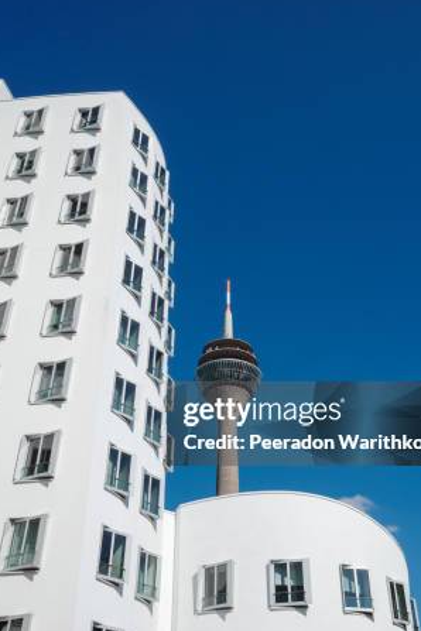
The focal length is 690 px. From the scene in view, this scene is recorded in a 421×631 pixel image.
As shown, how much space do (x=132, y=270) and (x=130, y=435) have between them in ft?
32.0

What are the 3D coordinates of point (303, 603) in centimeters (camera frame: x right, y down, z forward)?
(456, 1413, 3475)

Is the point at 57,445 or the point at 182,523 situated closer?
the point at 57,445

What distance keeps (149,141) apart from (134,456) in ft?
72.3

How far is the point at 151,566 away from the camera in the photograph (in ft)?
115

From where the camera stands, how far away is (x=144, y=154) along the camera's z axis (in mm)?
45733

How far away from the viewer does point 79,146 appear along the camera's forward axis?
4361cm

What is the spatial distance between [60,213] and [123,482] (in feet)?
53.4

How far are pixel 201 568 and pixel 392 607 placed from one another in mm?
10368

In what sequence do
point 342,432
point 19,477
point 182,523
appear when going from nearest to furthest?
point 19,477 < point 182,523 < point 342,432

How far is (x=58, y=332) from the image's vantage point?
3577cm

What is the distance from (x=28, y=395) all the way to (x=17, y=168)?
16506 millimetres

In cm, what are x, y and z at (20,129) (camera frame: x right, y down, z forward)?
(-1245, -1223, 4532)

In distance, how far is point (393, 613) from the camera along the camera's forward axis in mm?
37264

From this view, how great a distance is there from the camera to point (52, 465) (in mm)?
31319

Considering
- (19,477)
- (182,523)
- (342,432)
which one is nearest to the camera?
(19,477)

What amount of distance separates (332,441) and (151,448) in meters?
15.5

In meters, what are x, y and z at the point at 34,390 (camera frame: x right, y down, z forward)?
(-8.46, 3.58, 33.97)

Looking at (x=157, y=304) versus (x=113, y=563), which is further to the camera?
(x=157, y=304)

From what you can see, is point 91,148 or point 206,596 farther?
point 91,148

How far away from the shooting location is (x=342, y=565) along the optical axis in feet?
120

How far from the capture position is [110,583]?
30739mm

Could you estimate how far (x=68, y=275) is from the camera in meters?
38.0
